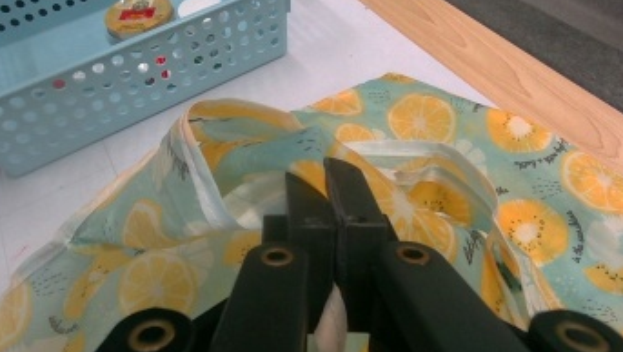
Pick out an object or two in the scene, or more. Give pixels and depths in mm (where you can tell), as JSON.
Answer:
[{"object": "fruit-print fabric bag", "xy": [447, 135]}, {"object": "light-blue perforated basket", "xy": [84, 89], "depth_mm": 282}]

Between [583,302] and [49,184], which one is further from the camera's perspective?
[49,184]

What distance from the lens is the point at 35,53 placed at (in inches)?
15.39

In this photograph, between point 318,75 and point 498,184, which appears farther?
point 318,75

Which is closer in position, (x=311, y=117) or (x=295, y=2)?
(x=311, y=117)

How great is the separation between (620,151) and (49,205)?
46.2cm

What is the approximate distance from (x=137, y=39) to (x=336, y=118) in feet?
0.531

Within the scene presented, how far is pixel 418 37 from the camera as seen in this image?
0.426m

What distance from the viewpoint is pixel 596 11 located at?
1.427m

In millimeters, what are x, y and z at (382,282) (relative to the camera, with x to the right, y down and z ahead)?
(12, 19, 72)

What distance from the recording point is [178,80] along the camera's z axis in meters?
0.329

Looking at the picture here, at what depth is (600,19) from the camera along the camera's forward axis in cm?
141.9

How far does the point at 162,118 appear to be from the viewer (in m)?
0.342

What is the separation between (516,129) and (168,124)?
0.278m

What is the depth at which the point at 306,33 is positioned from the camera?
1.323 ft

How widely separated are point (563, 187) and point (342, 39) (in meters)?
0.235

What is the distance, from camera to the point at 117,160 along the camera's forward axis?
0.317 m

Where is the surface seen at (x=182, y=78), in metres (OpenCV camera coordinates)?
(-0.110, -0.083, 0.329)
